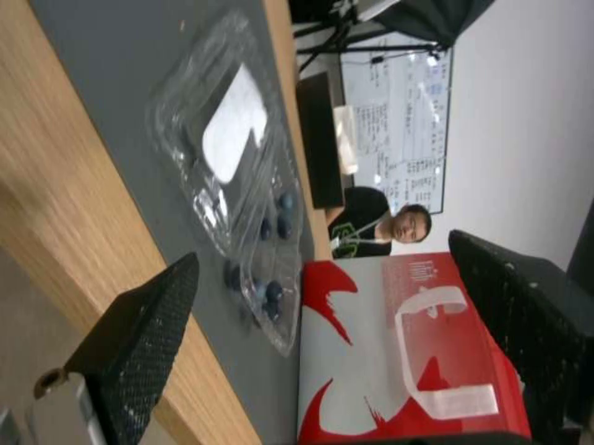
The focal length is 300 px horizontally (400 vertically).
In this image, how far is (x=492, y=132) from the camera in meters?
2.623

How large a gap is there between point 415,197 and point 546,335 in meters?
3.104

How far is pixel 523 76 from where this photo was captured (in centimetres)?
242.2

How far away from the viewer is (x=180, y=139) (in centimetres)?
21.1

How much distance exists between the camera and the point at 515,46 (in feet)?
7.657

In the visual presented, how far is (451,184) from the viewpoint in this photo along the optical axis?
286.7 cm

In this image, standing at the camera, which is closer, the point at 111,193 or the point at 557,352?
the point at 557,352

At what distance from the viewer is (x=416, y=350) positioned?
41.4cm

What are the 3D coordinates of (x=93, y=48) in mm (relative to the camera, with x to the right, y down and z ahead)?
(-101, -66, 148)

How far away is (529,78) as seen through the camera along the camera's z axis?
2.424 meters

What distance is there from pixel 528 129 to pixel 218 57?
3156 mm

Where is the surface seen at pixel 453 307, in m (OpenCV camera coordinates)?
(0.222, 0.087, 0.423)

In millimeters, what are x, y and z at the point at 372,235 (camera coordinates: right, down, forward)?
(537, 55, 2142)

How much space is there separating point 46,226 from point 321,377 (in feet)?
1.268

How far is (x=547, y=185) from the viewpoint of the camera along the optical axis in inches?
110.08

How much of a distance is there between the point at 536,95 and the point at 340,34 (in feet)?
6.183

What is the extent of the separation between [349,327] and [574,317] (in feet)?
1.330

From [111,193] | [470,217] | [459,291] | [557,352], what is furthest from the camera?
[470,217]

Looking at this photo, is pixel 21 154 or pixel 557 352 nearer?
pixel 557 352

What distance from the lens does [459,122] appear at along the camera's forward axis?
8.546ft

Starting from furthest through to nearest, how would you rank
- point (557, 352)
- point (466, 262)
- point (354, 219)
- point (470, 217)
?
point (470, 217)
point (354, 219)
point (466, 262)
point (557, 352)

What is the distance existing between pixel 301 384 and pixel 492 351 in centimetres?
25.8

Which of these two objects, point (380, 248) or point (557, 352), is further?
point (380, 248)
